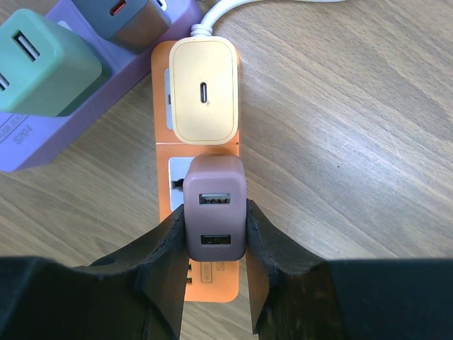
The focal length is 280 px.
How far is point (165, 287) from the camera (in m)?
0.091
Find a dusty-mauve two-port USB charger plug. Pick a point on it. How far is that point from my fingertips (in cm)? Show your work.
Where the fingertips would meet: pixel (218, 208), depth: about 14.9 cm
Dusty-mauve two-port USB charger plug: pixel (216, 197), depth: about 11.4 cm
Ahead = object depth - fingertip depth = 11.4 - 14.9 = -3.5 cm
Right of the fingertips: about 0.0 cm
Down from the fingertips: about -0.9 cm
Distance = sqrt(ahead^2 + right^2 + down^2) = sqrt((-3.5)^2 + 0.0^2 + (-0.9)^2) = 3.6 cm
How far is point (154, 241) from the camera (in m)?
0.093
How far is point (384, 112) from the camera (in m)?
0.167
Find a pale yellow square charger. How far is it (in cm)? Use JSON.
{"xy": [205, 91], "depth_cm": 10.6}
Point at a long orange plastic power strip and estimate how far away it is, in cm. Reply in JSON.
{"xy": [225, 280], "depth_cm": 15.9}
